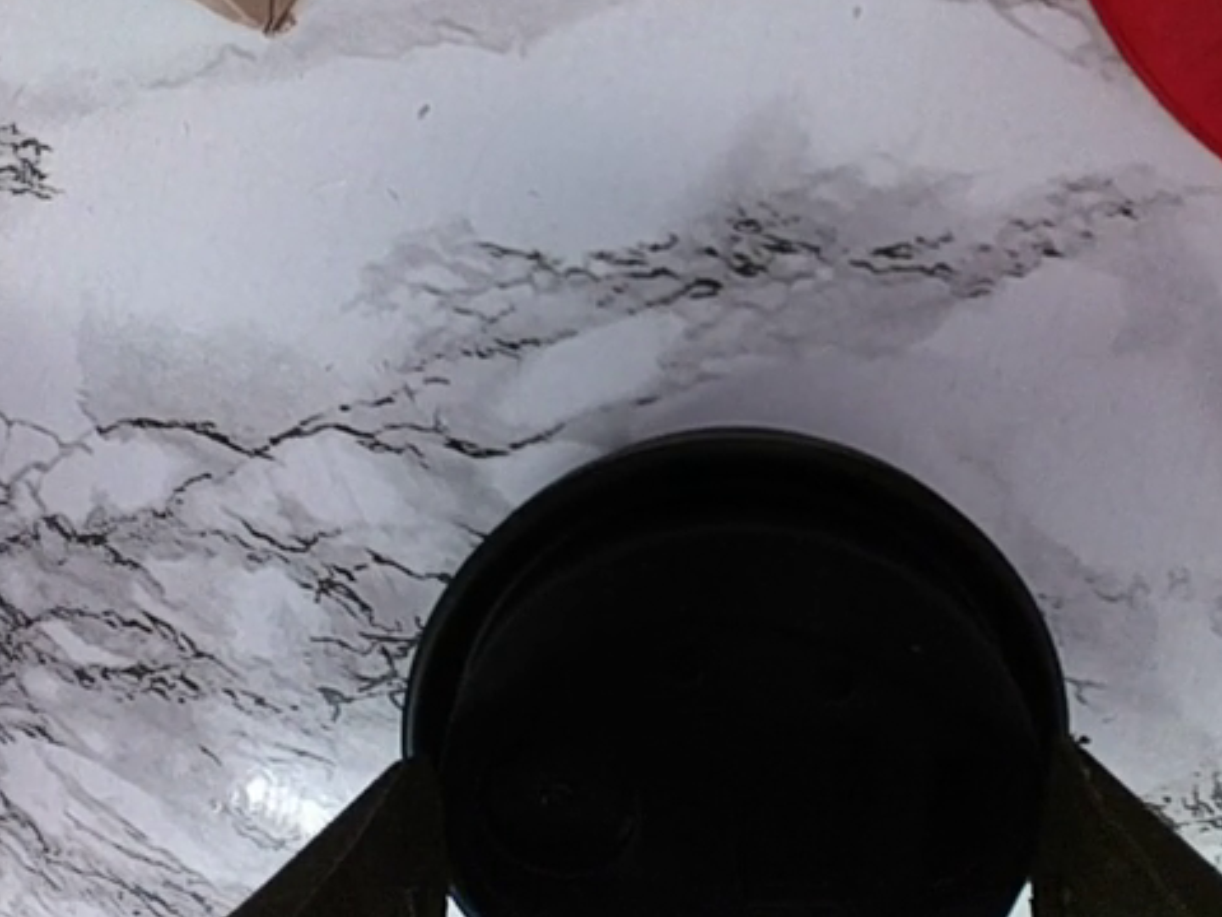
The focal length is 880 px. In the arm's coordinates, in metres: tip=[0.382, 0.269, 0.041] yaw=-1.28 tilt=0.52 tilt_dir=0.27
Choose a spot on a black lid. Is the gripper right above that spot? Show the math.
Black lid: at (737, 704)
Where the gripper would land: (739, 809)
Offset right in the image ≈ 0.000 m
Offset up in the image ≈ 0.016 m
Image right, in the arm's axes = (cos(yaw), sin(yaw)) = (cos(-1.28), sin(-1.28)) = (0.287, -0.958)
Image up, in the arm's axes = (-sin(yaw), cos(yaw)) = (0.958, 0.287)
Move = offset right × image right + offset up × image up = 0.000 × (0.287, -0.958) + 0.016 × (0.958, 0.287) = (0.015, 0.005) m
Target = tip + move = (0.382, 0.269) + (0.015, 0.005) = (0.397, 0.274) m
Distance to move = √(0.015² + 0.005²) = 0.016 m
Lined up (within 0.02 m)? 0.016 < 0.02, so yes
